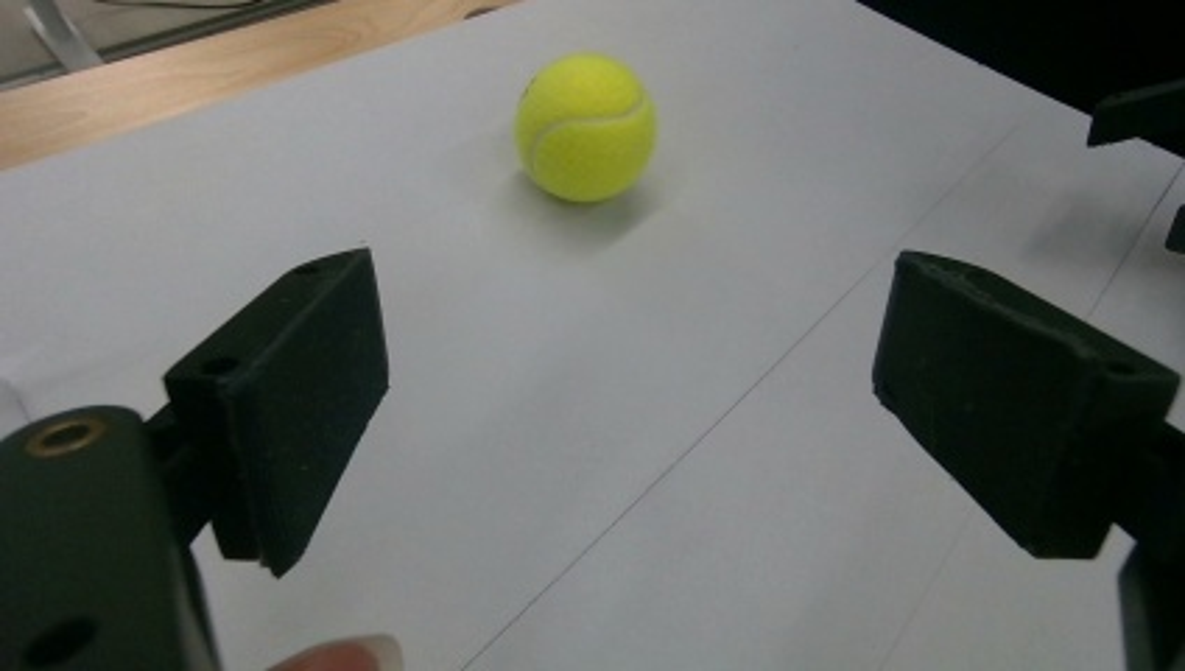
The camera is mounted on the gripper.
The real width of the tennis ball is roughly 62 millimetres.
The camera depth at the tennis ball is 258 millimetres.
